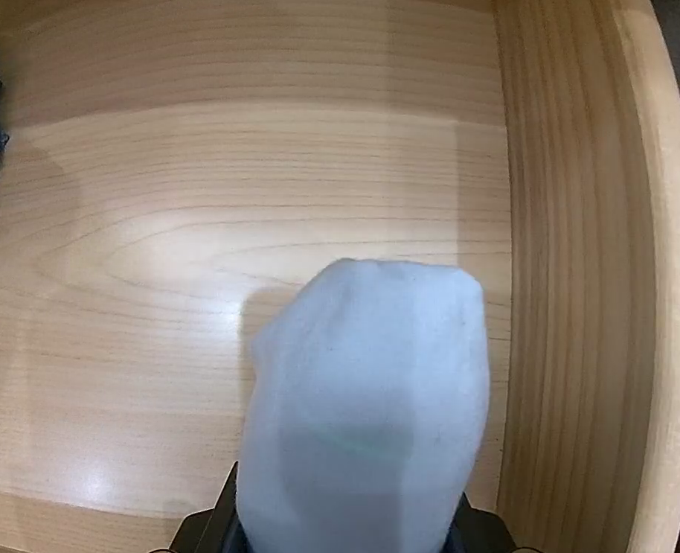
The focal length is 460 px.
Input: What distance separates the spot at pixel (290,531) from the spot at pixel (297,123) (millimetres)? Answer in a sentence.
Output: A straight line from the spot at pixel (290,531) to the spot at pixel (297,123) would be 119 mm long.
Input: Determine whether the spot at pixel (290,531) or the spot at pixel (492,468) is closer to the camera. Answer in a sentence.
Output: Between the spot at pixel (492,468) and the spot at pixel (290,531), the nearer to the camera turns out to be the spot at pixel (290,531).
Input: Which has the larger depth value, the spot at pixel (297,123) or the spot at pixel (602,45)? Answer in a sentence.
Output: Of the spot at pixel (297,123) and the spot at pixel (602,45), the camera is farther from the spot at pixel (297,123).
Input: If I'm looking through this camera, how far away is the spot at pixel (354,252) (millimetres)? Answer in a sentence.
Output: Seen from the camera, the spot at pixel (354,252) lies at a depth of 139 mm.
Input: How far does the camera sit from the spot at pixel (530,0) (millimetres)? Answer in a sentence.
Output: The scene depth at the spot at pixel (530,0) is 118 mm.
